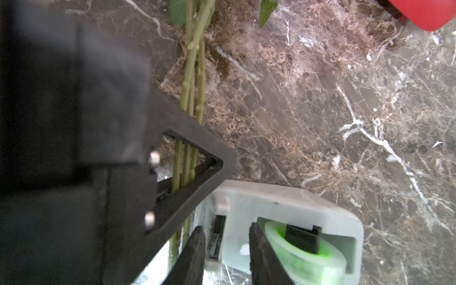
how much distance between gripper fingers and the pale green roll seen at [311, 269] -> 5.1 cm
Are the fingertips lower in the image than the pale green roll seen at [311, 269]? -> no
